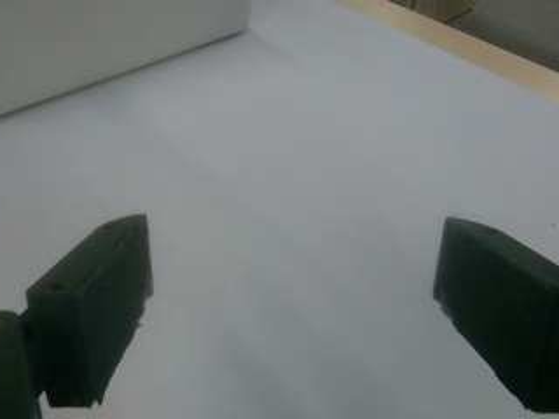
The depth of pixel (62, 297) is 6.1 cm.
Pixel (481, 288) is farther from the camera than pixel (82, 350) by 2.0 cm.
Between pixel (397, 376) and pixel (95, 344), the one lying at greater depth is pixel (397, 376).
